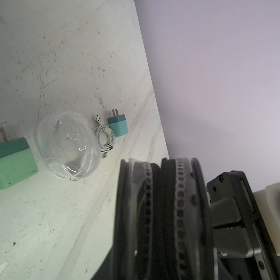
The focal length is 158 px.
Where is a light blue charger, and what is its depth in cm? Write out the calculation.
Position in the image: (118, 125)
Endpoints: (114, 109), (120, 136)
Size in pixels = √((120 − 114)² + (136 − 109)²) = 28 px
Real size ≈ 6.4 cm
Distance = focal length × real size ÷ size in pixels = 158 × 6.4 ÷ 28 = 36.1 cm
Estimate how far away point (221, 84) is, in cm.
64.6
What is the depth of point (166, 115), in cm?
76.2
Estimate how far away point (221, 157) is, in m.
0.73
